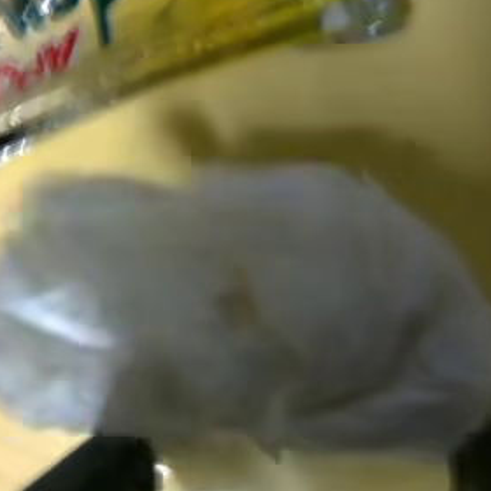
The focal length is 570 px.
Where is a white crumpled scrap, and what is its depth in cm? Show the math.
Pixel: (251, 311)
Edges: (229, 429), (239, 166)
Size in pixels = sqrt((239 - 229)**2 + (429 - 166)**2) = 263 px
Real size ~ 4.1 cm
Depth = focal length * real size / size in pixels = 570 * 4.1 / 263 = 8.9 cm
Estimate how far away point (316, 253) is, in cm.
8.4
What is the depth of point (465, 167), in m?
0.090
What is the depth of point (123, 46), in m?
0.082
